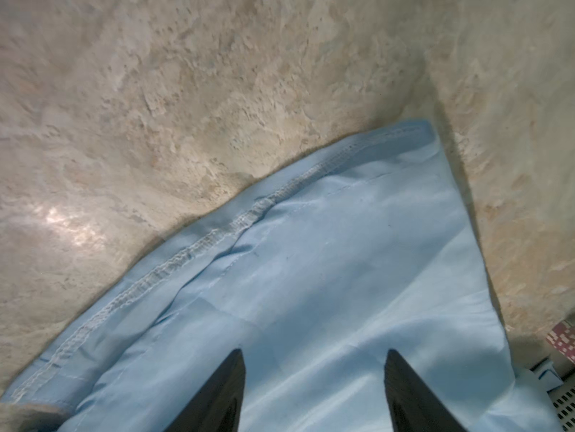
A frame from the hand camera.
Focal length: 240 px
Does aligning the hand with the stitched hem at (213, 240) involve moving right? no
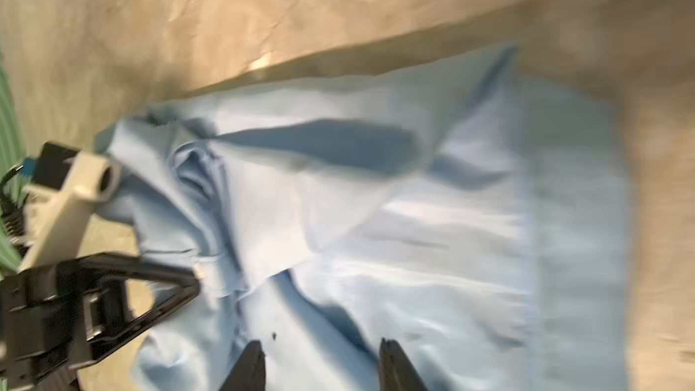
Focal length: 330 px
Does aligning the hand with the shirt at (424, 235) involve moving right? yes
